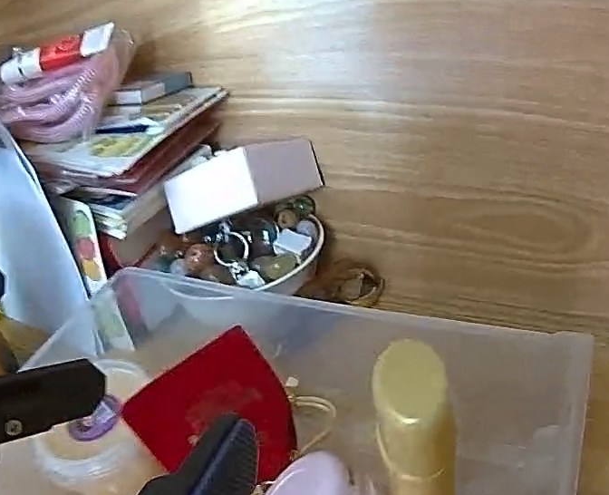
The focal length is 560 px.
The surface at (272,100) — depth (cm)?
about 36.2 cm
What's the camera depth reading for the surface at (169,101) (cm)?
about 34.9 cm
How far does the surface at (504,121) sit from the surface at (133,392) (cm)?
about 23.8 cm
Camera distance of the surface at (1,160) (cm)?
about 31.8 cm
